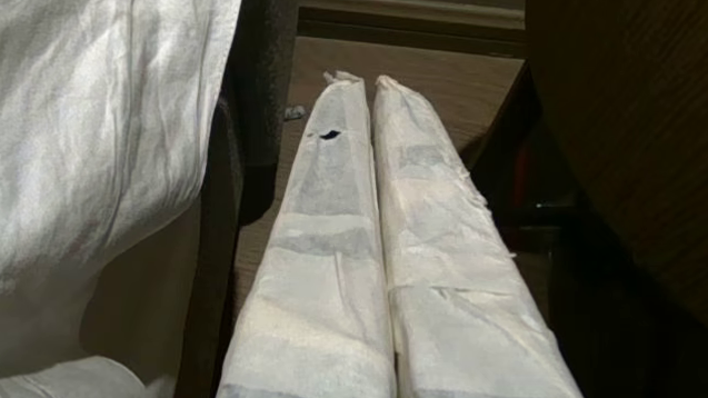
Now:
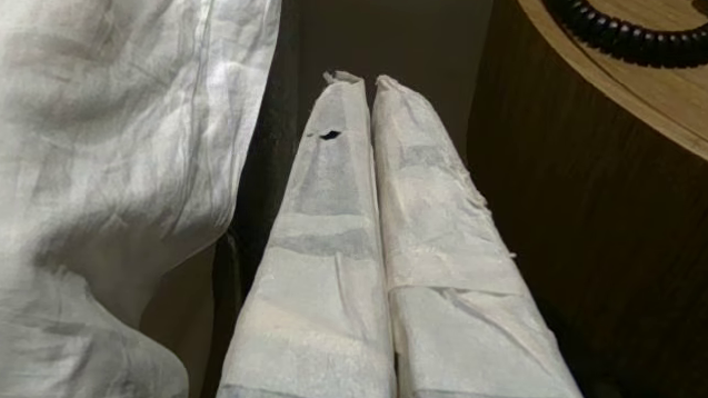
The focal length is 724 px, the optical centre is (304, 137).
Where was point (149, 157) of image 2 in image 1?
[54, 140]
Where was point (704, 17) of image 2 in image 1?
out of view
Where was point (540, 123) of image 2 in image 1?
[668, 27]
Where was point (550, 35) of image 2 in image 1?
out of view
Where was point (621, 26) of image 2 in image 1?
out of view
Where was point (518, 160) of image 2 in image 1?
[618, 65]
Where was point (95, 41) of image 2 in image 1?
out of view
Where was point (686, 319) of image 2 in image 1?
out of view
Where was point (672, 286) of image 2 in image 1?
out of view
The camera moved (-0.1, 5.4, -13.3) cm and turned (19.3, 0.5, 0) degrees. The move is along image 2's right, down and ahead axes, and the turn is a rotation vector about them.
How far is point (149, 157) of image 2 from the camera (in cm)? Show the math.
Same point in image 1: (54, 140)
Lens distortion: small
Without the rotation = (54, 140) rotated by (-19.3, -0.5, 0) degrees = (31, 394)
Parallax in y = 394 - 157 = 237 px
Pixels from centre = 394 - 137 = 257 px
Depth = (focal length × move down - pixels from centre × move ahead) / parallax = (724 × 5.4 - 257 × (-13.3)) / 237 = (3909.6 - (-3418.1)) / 237 = 7327.7 / 237 = 30.9 cm
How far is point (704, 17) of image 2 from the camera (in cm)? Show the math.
Same point in image 1: out of view, so can't triangulate
Estimated depth ≈ 39.0 cm
